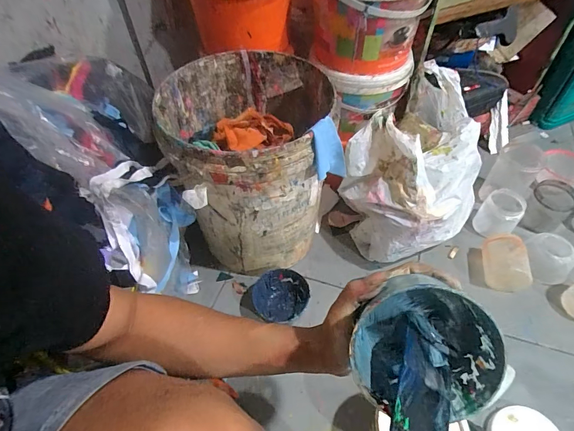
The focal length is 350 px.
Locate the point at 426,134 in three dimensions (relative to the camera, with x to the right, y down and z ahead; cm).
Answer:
(28.3, -16.4, 71.0)

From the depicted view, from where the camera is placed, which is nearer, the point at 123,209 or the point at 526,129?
the point at 123,209

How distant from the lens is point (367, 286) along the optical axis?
0.28 metres

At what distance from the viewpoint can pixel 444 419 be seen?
254mm

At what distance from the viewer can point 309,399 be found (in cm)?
62.9

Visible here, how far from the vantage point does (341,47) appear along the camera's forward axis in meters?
0.66

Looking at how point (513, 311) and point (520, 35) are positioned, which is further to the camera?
point (520, 35)

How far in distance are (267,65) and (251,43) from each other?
0.06 metres

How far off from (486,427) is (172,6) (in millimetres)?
1037

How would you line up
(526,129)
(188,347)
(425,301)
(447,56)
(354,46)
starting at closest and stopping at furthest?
(425,301) < (188,347) < (354,46) < (447,56) < (526,129)

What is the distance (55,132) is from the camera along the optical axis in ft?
1.84

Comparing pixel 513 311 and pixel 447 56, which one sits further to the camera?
pixel 447 56

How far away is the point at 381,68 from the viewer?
26.86 inches

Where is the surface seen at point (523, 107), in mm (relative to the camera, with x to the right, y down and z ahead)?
(703, -321, 1044)

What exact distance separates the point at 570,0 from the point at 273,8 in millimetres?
783

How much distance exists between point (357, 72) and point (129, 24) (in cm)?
54.4

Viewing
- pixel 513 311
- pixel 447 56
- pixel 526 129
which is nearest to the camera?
pixel 513 311

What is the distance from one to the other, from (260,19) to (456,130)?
41.8cm

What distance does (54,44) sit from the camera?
79.0 cm

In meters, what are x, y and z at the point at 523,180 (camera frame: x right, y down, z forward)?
(0.571, -0.084, 0.849)

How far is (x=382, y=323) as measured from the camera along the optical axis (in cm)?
31.5

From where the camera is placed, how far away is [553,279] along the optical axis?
0.76 metres

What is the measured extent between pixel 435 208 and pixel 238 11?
50.6cm
